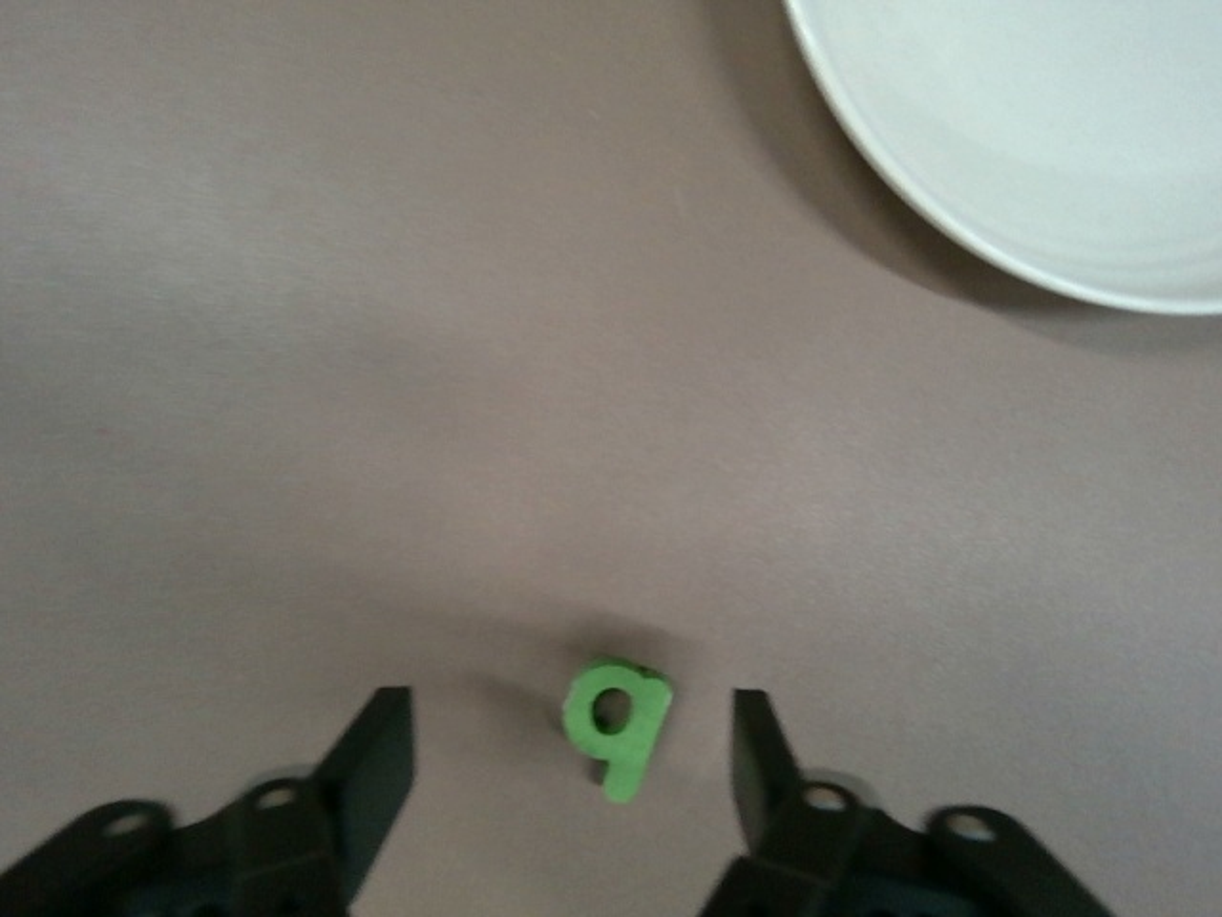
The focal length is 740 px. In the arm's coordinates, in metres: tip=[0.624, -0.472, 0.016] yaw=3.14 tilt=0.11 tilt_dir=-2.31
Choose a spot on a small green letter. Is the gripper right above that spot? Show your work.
Small green letter: at (617, 744)
Spot straight below the gripper: (570, 725)
Gap right in the image ~ 0.011 m
Gap up in the image ~ -0.005 m
Image right, in the arm's axes = (cos(yaw), sin(yaw)) = (cos(3.14), sin(3.14)) = (-1.000, 0.002)
Image up, in the arm's axes = (-sin(yaw), cos(yaw)) = (-0.002, -1.000)
Move = gap right * image right + gap up * image up = 0.011 * (-1.000, 0.002) + (-0.005) * (-0.002, -1.000) = (-0.011, 0.005) m
Goal = tip + move = (0.624, -0.472) + (-0.011, 0.005) = (0.613, -0.467) m
Length of the move = sqrt((-0.011)**2 + 0.005**2) = 0.012 m
Lined up (within 0.02 m)? 0.012 < 0.02, so yes
